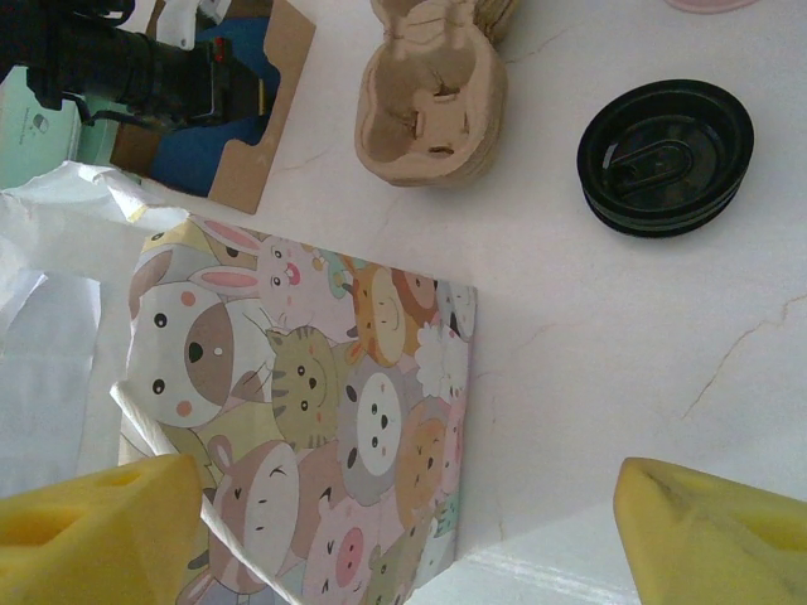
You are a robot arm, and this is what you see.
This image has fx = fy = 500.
In image coordinates where x increases rightward, what sign, positive or negative, does the horizontal displacement from the takeout coffee near (x=665, y=155) to the stacked pulp carriers near (x=429, y=107) have?
a) negative
b) positive
a) negative
Looking from the camera, on which side of the takeout coffee near (x=665, y=155) would you find the stacked pulp carriers near (x=429, y=107), right or left?
a) left
b) right
a) left
